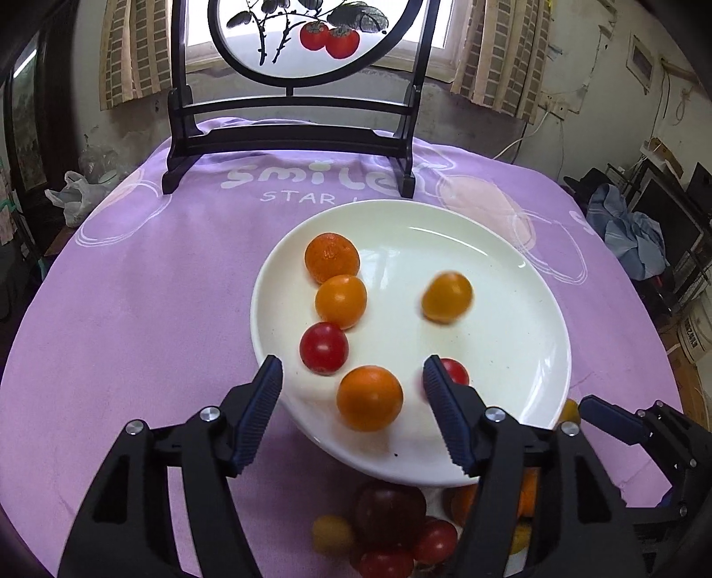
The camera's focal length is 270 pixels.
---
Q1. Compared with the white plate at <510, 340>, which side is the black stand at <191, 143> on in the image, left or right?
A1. left

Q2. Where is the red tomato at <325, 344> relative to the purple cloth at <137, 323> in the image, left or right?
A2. right

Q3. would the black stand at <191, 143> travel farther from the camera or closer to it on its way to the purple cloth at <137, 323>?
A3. closer

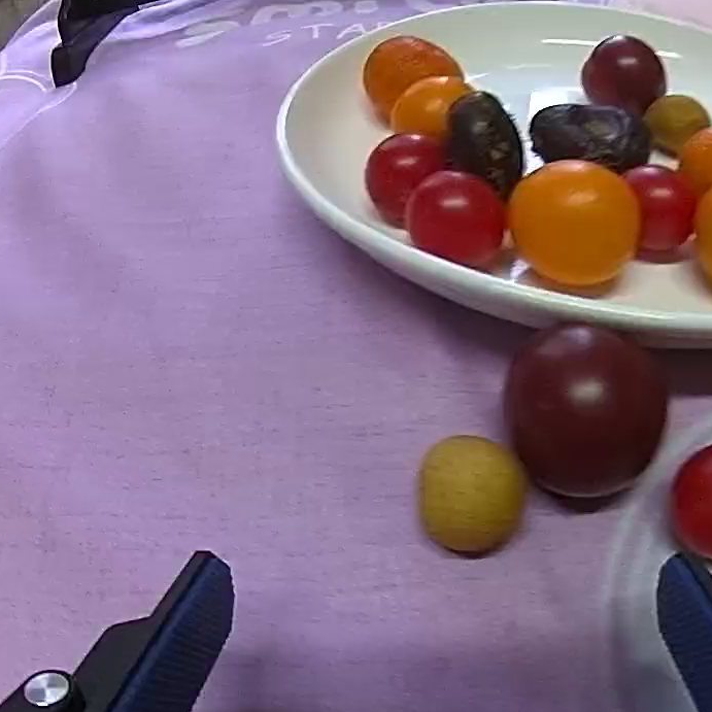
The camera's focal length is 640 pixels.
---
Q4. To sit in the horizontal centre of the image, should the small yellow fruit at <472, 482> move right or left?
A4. left

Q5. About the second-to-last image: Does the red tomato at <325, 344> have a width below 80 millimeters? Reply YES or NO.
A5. YES

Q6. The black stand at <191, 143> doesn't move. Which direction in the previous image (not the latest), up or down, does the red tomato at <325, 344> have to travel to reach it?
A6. up

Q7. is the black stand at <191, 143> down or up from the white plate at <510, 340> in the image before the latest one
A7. up

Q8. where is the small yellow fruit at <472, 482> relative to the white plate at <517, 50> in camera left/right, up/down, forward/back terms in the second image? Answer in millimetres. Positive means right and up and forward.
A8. (-32, -196, -154)

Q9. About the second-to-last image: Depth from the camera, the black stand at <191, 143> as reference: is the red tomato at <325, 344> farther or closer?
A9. closer

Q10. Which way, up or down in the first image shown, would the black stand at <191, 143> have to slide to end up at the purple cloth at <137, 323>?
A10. down

